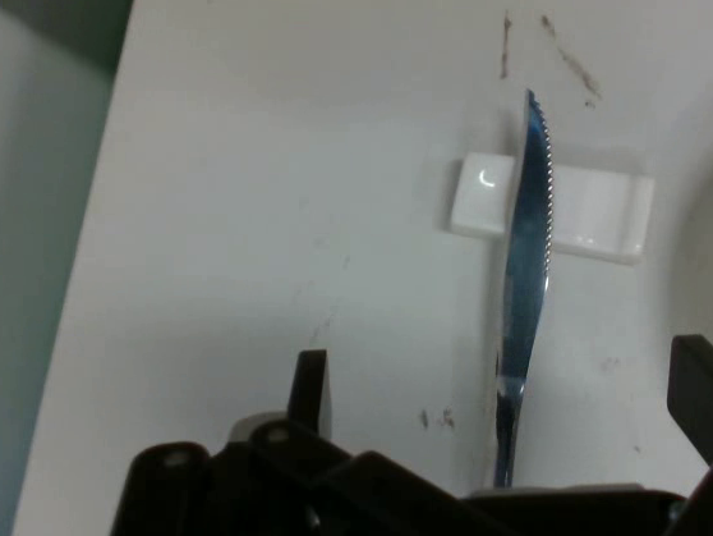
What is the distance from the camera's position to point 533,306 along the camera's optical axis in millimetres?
298

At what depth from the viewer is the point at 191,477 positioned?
121mm

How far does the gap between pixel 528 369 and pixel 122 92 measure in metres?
0.229

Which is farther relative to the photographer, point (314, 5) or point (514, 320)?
point (314, 5)

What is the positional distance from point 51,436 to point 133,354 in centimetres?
5.2

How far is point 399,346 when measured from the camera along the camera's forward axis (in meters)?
0.314

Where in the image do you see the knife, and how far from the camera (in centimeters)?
[524, 288], 29.9 centimeters

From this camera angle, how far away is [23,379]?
0.509 m

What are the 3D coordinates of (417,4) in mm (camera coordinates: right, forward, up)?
(27, 341, 116)

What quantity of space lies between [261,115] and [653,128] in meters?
0.167

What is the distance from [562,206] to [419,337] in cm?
7.6

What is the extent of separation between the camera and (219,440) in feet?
1.073

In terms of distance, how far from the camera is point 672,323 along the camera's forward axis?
0.289 metres

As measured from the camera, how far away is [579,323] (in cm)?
29.7

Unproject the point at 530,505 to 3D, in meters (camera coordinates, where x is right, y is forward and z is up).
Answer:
(0.025, 0.112, -0.034)

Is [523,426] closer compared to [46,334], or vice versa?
[523,426]

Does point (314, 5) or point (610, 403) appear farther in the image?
point (314, 5)

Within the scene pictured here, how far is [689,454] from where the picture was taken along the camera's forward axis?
28.0 cm
